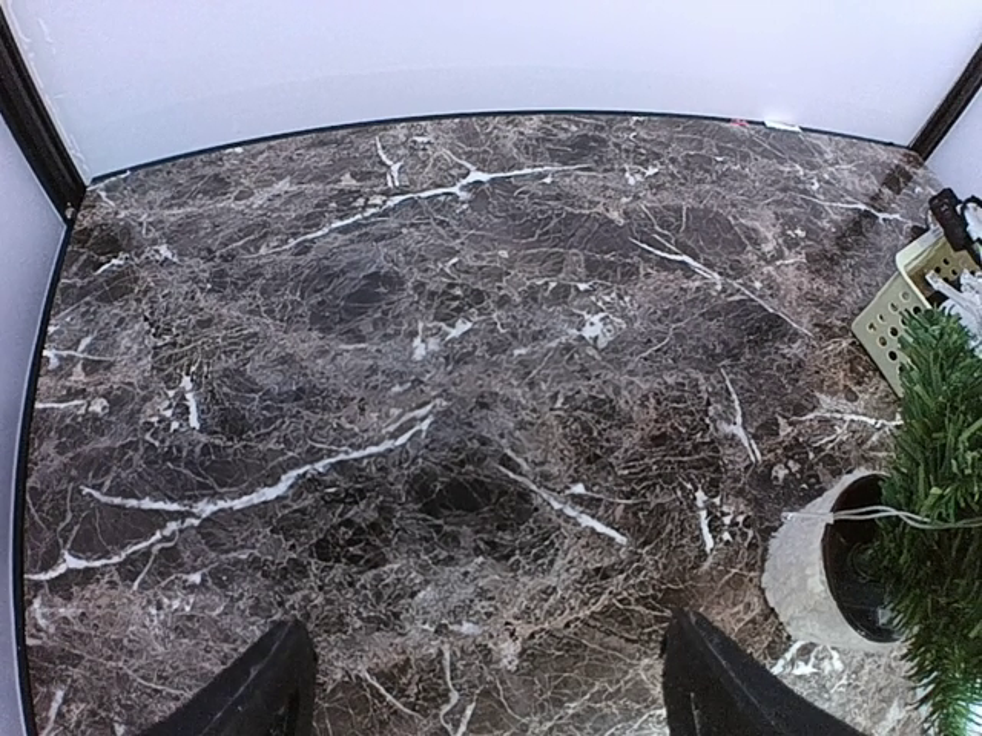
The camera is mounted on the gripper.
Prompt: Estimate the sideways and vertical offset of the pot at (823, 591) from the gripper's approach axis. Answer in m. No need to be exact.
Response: right: 0.17 m, down: 0.10 m

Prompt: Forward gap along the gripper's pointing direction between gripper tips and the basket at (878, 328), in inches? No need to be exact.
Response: 11 in

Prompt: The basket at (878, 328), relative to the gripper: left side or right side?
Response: right

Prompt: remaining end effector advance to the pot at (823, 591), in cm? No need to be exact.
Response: 8 cm

